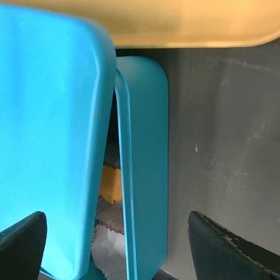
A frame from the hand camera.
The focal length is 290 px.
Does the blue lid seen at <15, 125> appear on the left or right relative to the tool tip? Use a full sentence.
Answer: Relative to my fingers, the blue lid seen at <15, 125> is on my left.
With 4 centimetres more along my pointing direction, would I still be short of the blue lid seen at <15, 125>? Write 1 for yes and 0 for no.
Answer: 1
